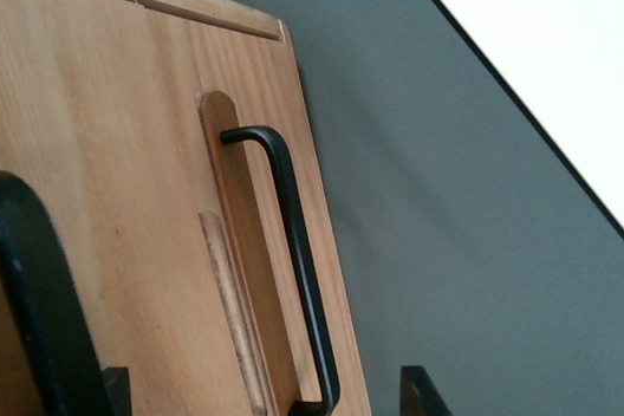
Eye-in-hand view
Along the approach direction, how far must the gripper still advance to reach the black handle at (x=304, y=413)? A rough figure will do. Approximately 10 cm.
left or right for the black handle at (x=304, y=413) Right.
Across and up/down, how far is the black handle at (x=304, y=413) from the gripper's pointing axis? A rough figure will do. 2 cm right; 7 cm down.
